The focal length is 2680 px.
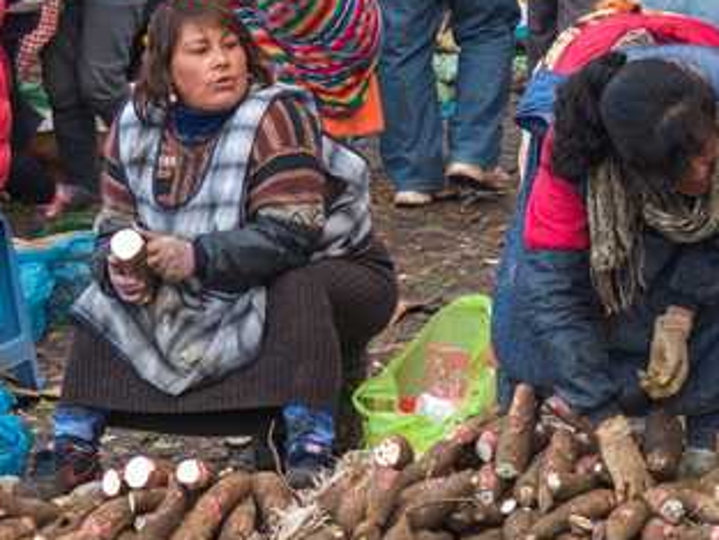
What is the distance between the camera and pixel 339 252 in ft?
22.7

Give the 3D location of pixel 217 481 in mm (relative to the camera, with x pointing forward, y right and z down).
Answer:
(6451, -340, 507)

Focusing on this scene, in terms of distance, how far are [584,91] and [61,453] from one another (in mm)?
1698

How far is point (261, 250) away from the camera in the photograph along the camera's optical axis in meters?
6.65

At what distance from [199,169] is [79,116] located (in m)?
3.81

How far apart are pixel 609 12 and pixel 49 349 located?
2.92 metres

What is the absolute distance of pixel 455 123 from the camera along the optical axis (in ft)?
35.4

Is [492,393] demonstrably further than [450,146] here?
No

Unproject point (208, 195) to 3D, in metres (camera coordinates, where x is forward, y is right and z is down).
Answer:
(6.78, -0.38, -0.19)

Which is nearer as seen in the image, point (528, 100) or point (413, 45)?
point (528, 100)

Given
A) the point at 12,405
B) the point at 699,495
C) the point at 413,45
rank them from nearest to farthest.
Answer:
the point at 699,495
the point at 12,405
the point at 413,45

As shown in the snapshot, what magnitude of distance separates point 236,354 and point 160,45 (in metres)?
0.81

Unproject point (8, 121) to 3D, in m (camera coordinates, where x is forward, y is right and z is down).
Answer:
(8.12, -1.06, -0.45)

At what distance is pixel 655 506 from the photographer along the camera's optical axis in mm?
6101

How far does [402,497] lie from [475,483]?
6.9 inches

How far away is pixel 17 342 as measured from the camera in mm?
8404

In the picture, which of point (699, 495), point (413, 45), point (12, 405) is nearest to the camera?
point (699, 495)

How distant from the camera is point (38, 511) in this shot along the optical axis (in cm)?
650

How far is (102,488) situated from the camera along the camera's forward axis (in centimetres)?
660

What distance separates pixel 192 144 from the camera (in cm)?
684

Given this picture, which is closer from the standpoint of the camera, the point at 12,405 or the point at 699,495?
the point at 699,495

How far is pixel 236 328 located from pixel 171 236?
28 centimetres

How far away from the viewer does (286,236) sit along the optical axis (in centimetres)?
670
